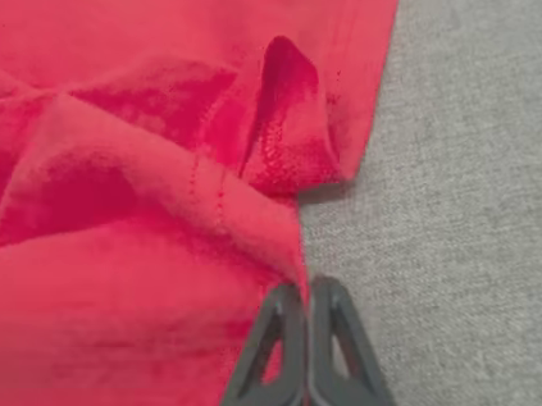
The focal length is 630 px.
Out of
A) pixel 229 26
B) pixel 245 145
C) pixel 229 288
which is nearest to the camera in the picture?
pixel 229 288

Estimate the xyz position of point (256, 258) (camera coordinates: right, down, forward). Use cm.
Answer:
(-0.3, 1.2, 13.2)

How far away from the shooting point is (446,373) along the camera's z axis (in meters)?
0.121

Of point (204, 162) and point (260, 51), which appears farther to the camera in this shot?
point (260, 51)

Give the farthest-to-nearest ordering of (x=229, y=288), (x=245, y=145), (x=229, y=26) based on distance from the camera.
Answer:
(x=229, y=26)
(x=245, y=145)
(x=229, y=288)

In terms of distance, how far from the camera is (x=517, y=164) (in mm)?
143

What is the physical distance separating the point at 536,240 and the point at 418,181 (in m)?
0.031

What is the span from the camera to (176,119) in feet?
0.557

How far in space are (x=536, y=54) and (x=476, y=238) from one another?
0.058 meters

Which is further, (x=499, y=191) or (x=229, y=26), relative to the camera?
(x=229, y=26)

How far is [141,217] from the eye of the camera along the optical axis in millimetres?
148

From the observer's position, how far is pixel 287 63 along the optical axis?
16.1 centimetres

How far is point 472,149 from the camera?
15.0 cm

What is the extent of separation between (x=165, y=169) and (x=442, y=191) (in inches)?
2.48

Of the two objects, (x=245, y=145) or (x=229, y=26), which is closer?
(x=245, y=145)

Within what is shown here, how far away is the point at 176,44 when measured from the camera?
199mm

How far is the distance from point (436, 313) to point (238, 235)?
0.044 metres

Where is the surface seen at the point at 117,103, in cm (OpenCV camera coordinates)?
(-4.1, -2.6, 17.2)

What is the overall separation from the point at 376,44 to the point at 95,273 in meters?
0.100

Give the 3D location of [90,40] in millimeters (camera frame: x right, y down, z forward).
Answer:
(-58, -52, 210)

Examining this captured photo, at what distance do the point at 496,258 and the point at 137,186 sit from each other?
0.079m

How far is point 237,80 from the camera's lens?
17.0cm

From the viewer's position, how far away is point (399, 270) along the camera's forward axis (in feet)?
0.452
